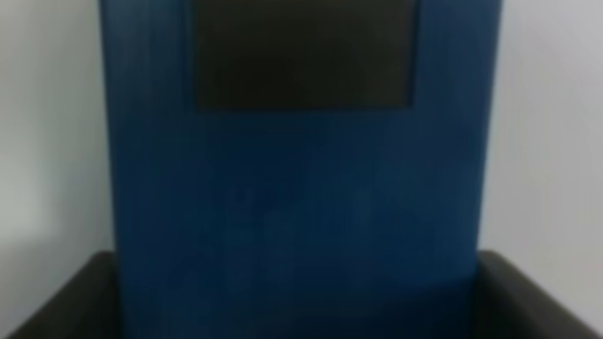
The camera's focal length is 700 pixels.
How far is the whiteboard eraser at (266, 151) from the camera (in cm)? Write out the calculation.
Actual size ≈ 5.2 cm
Endpoints: (110, 151), (486, 151)
Apparent size = 486 - 110 = 376 px
Depth = focal length × actual size / apparent size = 700 × 5.2 / 376 = 9.7 cm
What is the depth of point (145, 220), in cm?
10.0
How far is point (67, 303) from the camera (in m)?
0.10
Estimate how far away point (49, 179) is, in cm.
12.9
